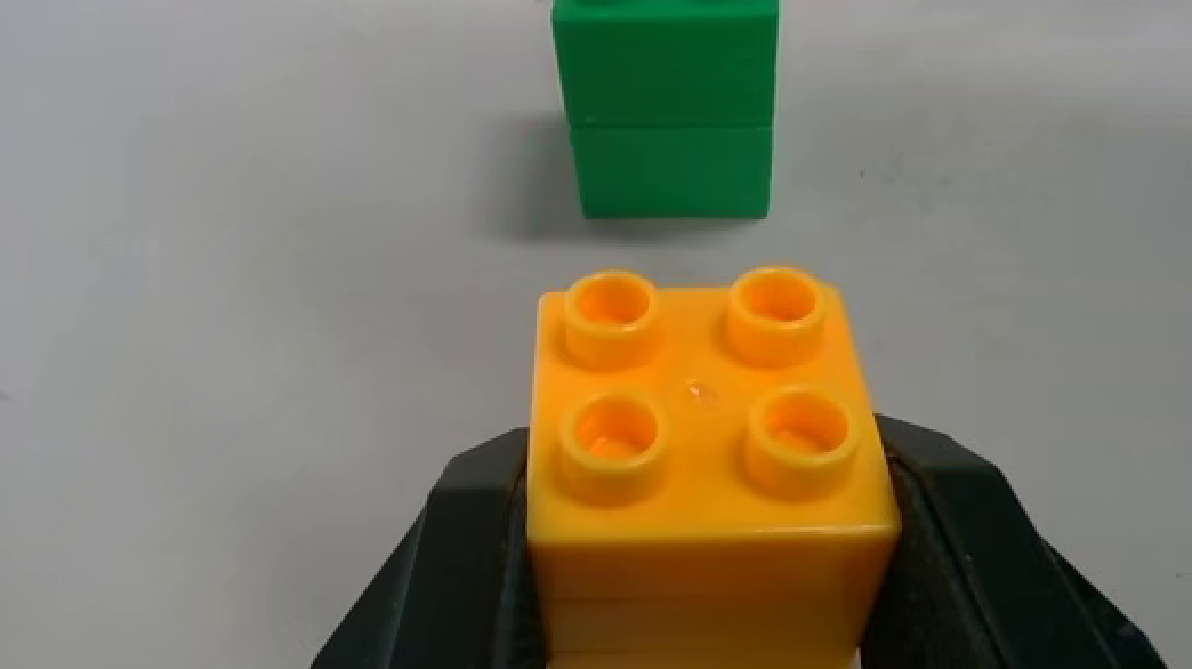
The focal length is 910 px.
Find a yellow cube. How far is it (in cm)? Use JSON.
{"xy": [704, 494], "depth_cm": 7.6}
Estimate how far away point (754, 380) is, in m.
0.084
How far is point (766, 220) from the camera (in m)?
0.147
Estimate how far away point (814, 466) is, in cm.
7.3
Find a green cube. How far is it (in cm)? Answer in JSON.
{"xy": [672, 46], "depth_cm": 12.3}
